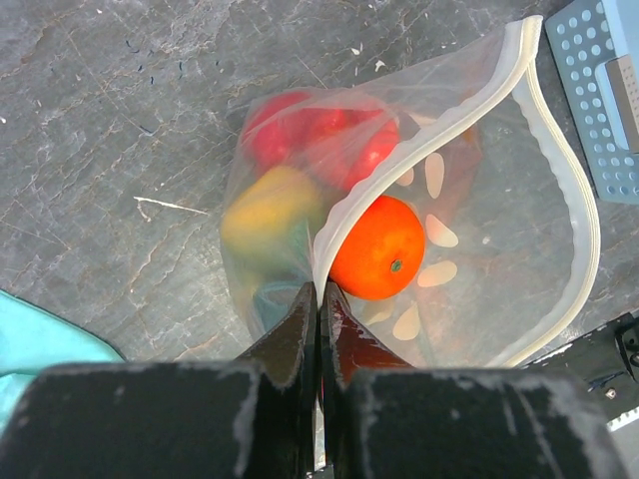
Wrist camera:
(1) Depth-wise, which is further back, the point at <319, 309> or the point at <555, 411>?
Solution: the point at <319, 309>
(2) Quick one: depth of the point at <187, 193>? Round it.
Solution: 35 cm
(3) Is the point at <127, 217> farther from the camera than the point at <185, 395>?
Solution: yes
